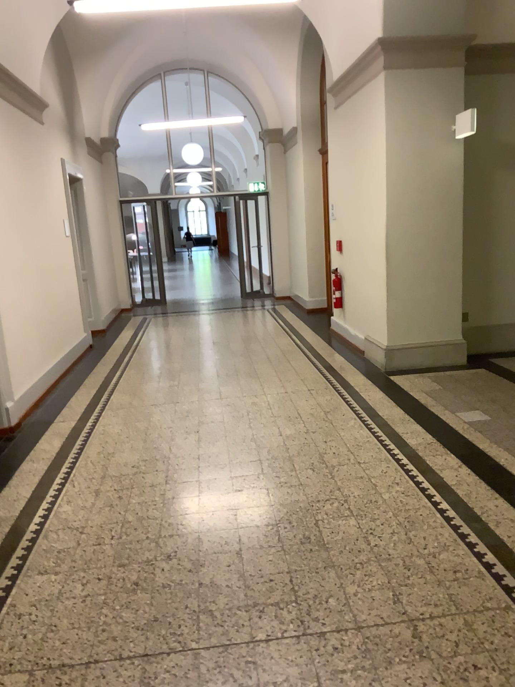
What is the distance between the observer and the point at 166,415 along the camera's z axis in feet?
15.3

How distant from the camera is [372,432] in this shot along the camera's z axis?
405cm

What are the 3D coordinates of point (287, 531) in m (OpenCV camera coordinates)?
(0.14, 0.94, 2.82)

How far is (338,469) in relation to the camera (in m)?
3.48

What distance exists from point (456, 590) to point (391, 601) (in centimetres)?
28

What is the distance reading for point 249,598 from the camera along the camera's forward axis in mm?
2344

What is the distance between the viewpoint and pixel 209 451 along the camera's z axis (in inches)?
153

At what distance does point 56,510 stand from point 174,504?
671 mm

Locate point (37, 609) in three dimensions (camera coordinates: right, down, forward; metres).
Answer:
(-0.92, 1.11, 2.36)

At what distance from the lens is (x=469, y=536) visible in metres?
2.66

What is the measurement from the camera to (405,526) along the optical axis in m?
2.80

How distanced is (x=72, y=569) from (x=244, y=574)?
2.64 ft

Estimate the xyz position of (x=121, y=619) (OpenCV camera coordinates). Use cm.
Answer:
(-55, 111, 226)

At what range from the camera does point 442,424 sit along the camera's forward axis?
4.11 m

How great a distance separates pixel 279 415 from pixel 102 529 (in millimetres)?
1858

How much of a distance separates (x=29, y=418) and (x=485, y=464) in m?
3.69

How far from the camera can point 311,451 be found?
3791 mm
